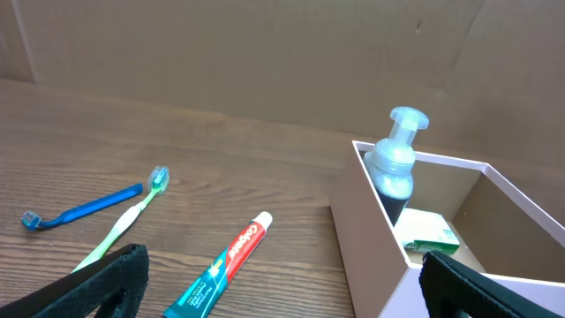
> From the camera, how far is the toothpaste at (221, 264)? (Unit: centimetres) Return JSON.
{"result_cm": 26.9}
> Report the depth value at point (46, 219). (Unit: centimetres) Return JSON.
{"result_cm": 29.3}
> The toothpaste at (221, 264) is how far from point (46, 219)? (Unit: centimetres) Return JSON.
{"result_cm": 19.1}
> Compute the depth of point (503, 106) in camera coordinates. (Unit: centimetres) Return JSON.
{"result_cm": 61.0}
> At what distance from the camera does point (301, 34) appear? (Unit: centimetres) Return JSON.
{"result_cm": 51.9}
> How far away does point (455, 276) sit from the point where this was shot? (Unit: centimetres) Return JSON.
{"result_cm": 7.6}
> How far does the camera sit from point (517, 59)? (Unit: centimetres) Return JSON.
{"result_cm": 55.8}
> I'd like the distance from the camera to point (437, 91). (Unit: centimetres) Return JSON.
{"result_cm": 58.8}
